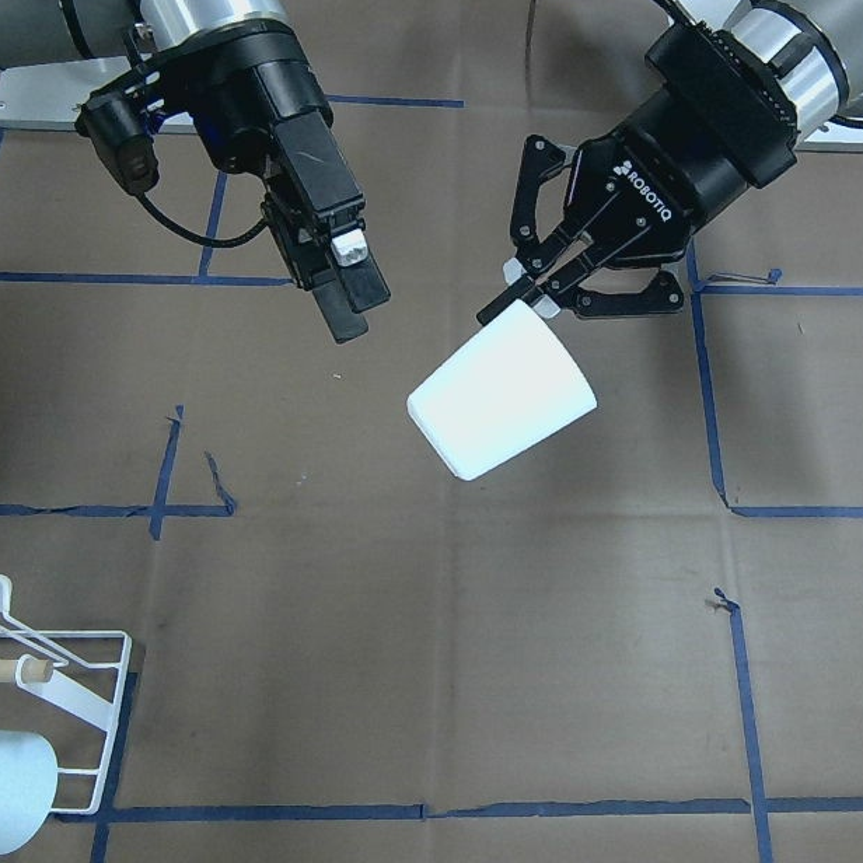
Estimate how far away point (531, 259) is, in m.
0.53
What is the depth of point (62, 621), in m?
0.79
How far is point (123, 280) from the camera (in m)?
0.95
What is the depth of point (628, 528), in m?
0.86
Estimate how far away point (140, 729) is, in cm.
75.1
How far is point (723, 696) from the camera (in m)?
0.79
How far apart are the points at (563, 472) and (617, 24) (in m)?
0.57
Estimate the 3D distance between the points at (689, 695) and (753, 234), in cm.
48.2
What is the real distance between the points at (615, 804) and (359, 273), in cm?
47.2
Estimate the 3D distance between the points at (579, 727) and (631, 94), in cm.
68.7
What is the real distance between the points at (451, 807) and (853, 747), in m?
0.32
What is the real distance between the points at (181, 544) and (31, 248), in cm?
36.0
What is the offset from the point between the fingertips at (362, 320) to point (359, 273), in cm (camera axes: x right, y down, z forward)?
0.8, -2.2, -5.4
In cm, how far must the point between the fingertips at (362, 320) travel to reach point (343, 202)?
8.8
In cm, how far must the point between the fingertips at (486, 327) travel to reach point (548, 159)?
9.9
